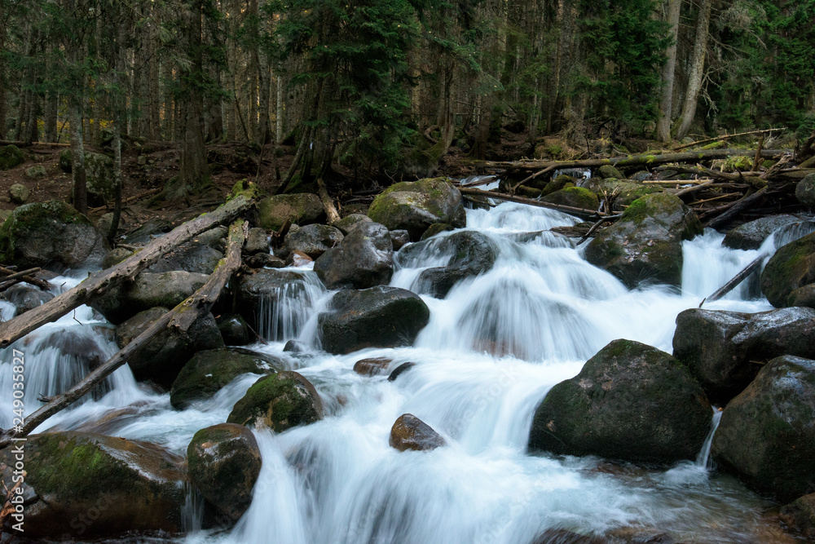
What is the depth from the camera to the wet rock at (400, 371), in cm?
609.8
